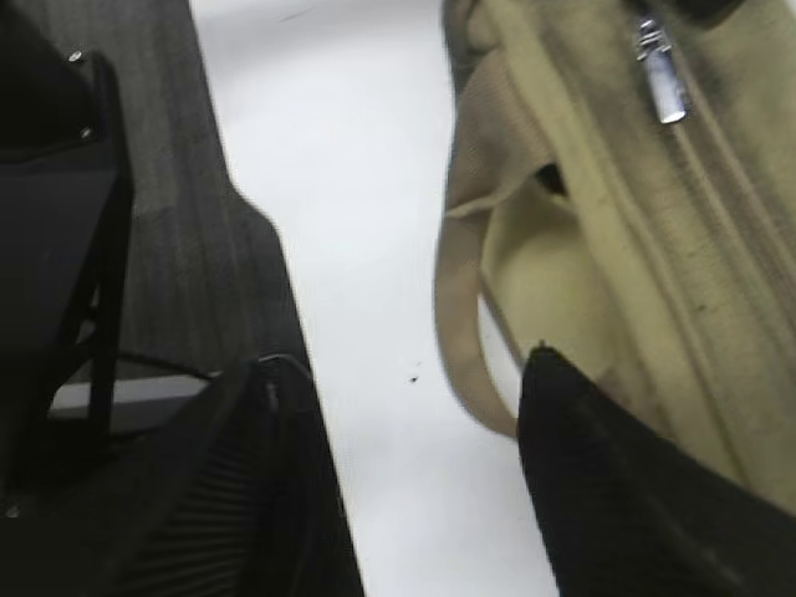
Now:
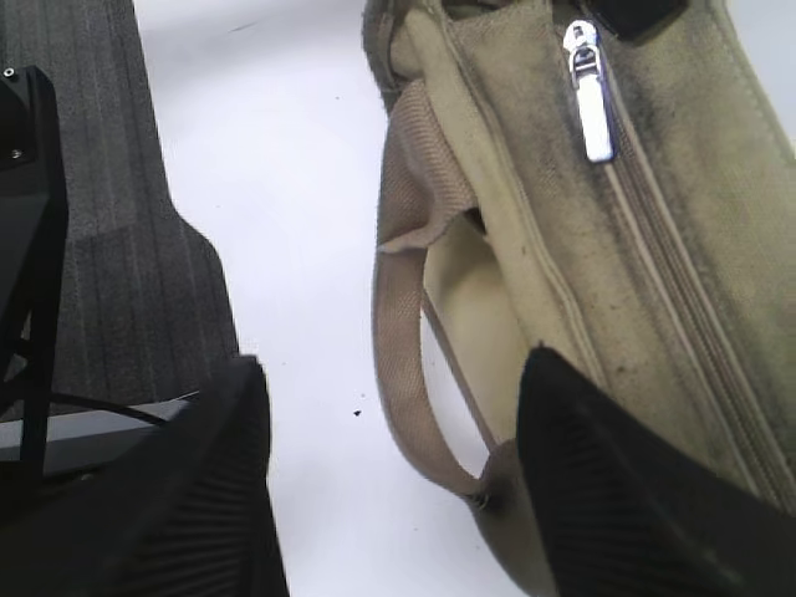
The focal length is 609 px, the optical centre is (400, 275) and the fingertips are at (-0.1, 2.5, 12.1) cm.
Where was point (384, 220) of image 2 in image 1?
[453, 187]
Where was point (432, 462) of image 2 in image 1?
[491, 421]
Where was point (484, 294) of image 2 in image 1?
[545, 256]
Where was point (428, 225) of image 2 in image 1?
[497, 189]
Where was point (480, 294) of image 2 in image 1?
[541, 256]
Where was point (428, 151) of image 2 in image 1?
[505, 113]
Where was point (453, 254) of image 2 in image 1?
[509, 226]
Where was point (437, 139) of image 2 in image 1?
[514, 103]
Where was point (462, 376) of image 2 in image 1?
[513, 342]
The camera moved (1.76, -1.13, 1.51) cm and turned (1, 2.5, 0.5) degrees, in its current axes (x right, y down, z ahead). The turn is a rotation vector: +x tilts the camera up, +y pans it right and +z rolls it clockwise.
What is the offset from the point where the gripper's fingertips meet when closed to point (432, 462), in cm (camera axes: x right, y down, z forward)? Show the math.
Match in image 1: (491, 421)
Lens distortion: small
With the camera's turn undone = (491, 421) rotated by (-1, -2.5, -0.5) degrees = (466, 431)
Shift in x = 466 - 432 = 34 px
Pixels from centre = 466 - 400 = 66 px
Depth = (focal length * move right - pixels from centre * move ahead) / shift = (609 * 1.76 - 66 * 1.51) / 34 = (1071.84 - 99.66) / 34 = 972.18 / 34 = 28.6 cm
Right of the camera = (x - centre x) * depth / focal length = (432 - 400) * 28.6 / 609 = 1.5 cm
Down from the camera = (y - centre y) * depth / focal length = (462 - 275) * 28.6 / 609 = 8.8 cm
From the fingertips = (right, down, depth) - fingertips = (1.5, 8.8, 28.6) - (-0.1, 2.5, 12.1) = (1.6, 6.3, 16.5) cm
Would the fingertips close on that exact spot? no
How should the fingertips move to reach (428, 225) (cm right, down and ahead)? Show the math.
Match in image 1: (497, 189)
Lens distortion: small
With the camera's turn undone = (497, 189) rotated by (-1, -2.5, -0.5) degrees = (469, 200)
Shift in x = 469 - 428 = 41 px
Pixels from centre = 469 - 400 = 69 px
Depth = (focal length * move right - pixels from centre * move ahead) / shift = (609 * 1.76 - 69 * 1.51) / 41 = (1071.84 - 104.19) / 41 = 967.65 / 41 = 23.6 cm
Right of the camera = (x - centre x) * depth / focal length = (428 - 400) * 23.6 / 609 = 1.1 cm
Down from the camera = (y - centre y) * depth / focal length = (225 - 275) * 23.6 / 609 = -1.9 cm
From the fingertips = (right, down, depth) - fingertips = (1.1, -1.9, 23.6) - (-0.1, 2.5, 12.1) = (1.2, -4.4, 11.5) cm
Would the fingertips close on that exact spot? no
